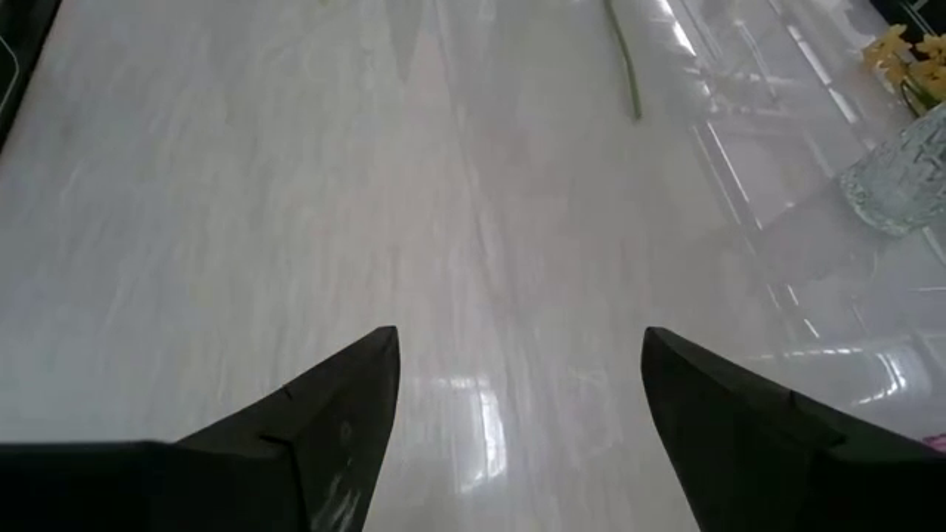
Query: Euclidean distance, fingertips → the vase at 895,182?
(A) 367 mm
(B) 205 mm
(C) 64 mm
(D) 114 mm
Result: A
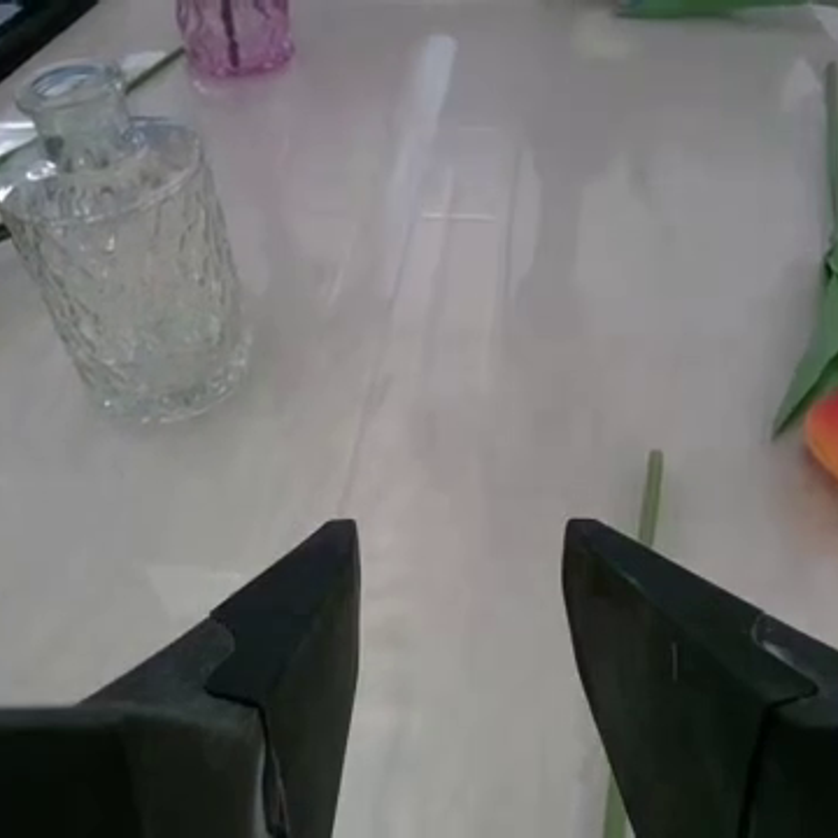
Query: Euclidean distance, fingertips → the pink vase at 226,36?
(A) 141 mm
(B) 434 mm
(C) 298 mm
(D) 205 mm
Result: B
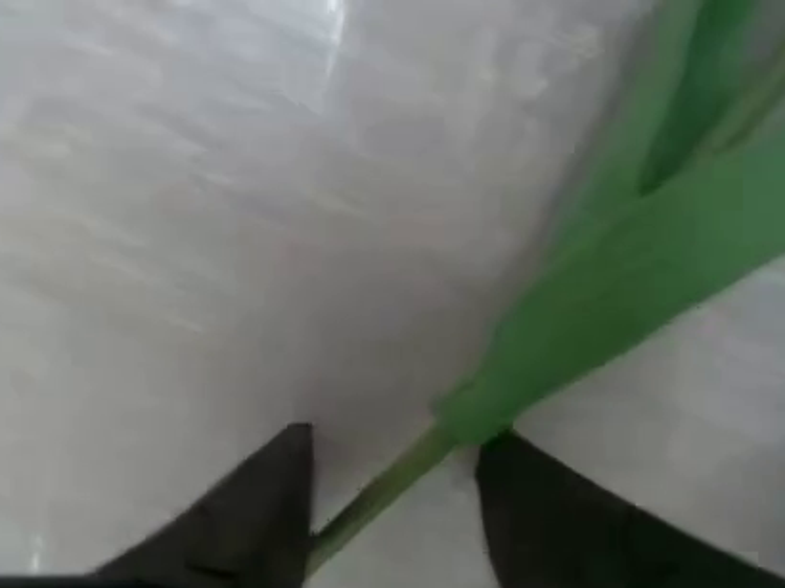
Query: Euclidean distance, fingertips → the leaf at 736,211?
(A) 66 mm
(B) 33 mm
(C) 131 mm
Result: A
